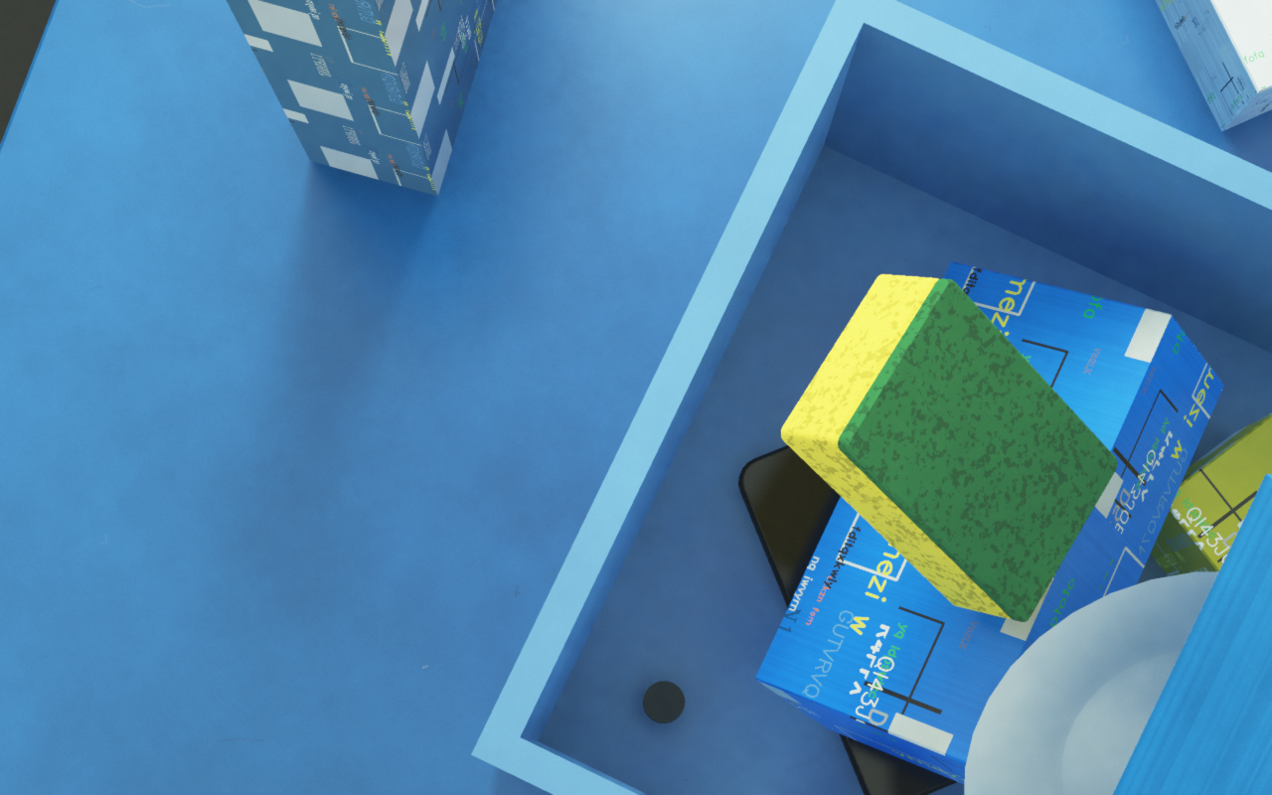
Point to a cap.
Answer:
(664,702)

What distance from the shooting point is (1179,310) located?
38.52 inches

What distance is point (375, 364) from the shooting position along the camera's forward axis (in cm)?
97.6

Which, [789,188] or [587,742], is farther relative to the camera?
[587,742]

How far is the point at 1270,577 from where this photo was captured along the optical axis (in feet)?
2.300

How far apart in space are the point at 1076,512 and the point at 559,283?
0.263m

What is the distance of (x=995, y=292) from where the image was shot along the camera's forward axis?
898mm

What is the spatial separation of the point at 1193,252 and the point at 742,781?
10.85 inches

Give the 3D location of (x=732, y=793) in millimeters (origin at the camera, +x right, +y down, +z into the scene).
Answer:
(39, 160, 947)

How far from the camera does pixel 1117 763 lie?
0.833 meters

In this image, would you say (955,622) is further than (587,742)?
No

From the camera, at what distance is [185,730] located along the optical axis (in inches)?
37.51

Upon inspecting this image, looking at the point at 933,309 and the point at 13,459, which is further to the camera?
the point at 13,459

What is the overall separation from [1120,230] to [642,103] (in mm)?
211

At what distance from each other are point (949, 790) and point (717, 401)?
0.604 ft

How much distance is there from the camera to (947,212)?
0.984 m

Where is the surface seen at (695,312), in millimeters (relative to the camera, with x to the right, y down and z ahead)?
(20, -29, 807)

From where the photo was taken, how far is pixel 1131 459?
0.858 m
